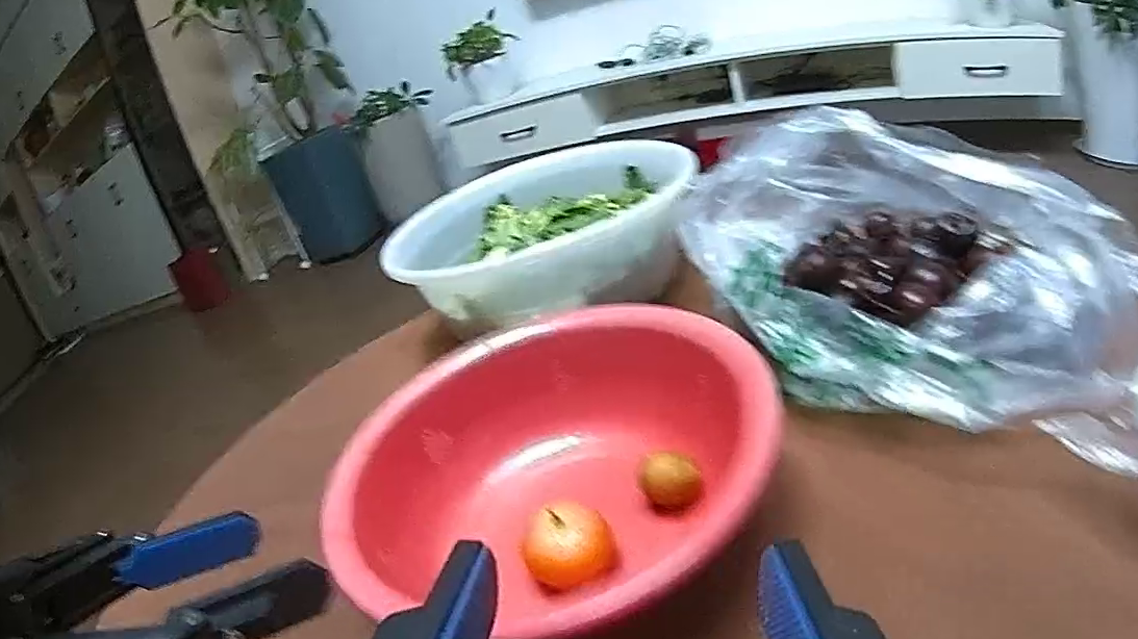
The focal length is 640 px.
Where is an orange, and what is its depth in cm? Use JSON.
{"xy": [569, 545], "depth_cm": 24.4}
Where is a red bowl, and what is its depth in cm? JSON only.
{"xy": [551, 409], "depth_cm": 33.7}
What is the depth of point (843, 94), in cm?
171.4
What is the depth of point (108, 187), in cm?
261.2
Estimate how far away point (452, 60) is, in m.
1.915
